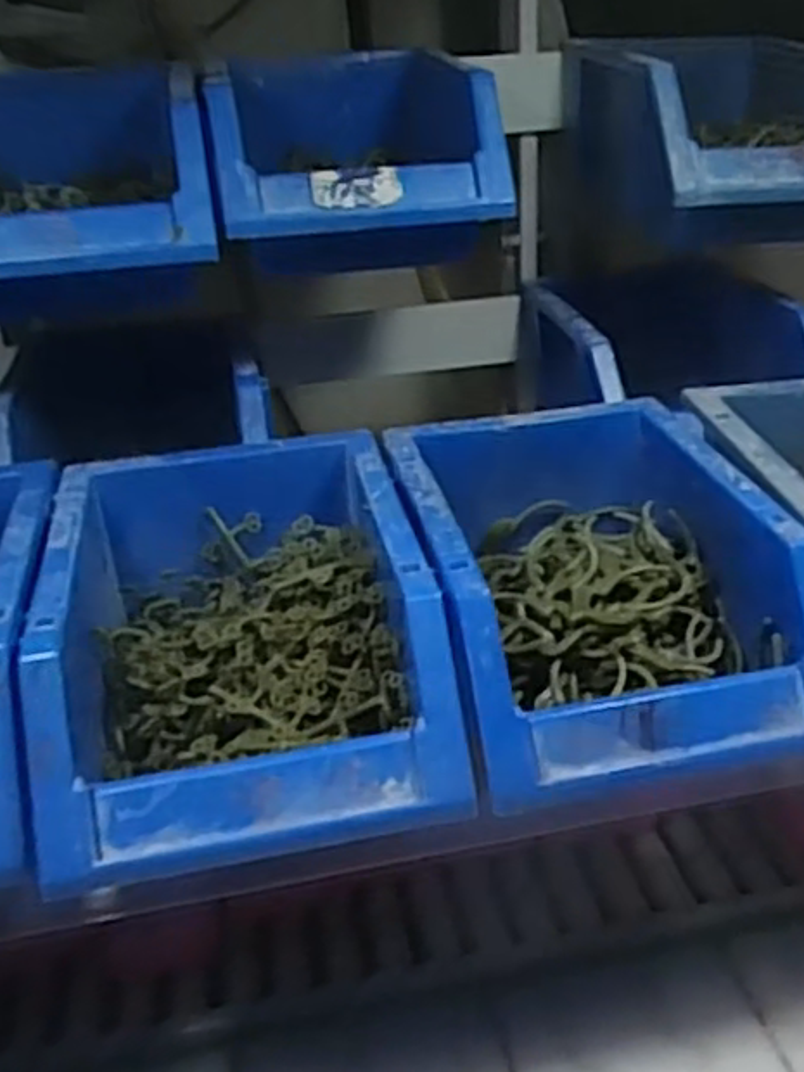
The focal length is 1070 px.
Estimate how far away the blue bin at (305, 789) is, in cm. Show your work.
Edges: (18, 689), (448, 627)
Actual size: about 15.0 cm
Apparent size = sqrt((448 - 18)^2 + (689 - 627)^2) = 434 px
Depth = focal length * actual size / apparent size = 1070 * 15.0 / 434 = 37.0 cm
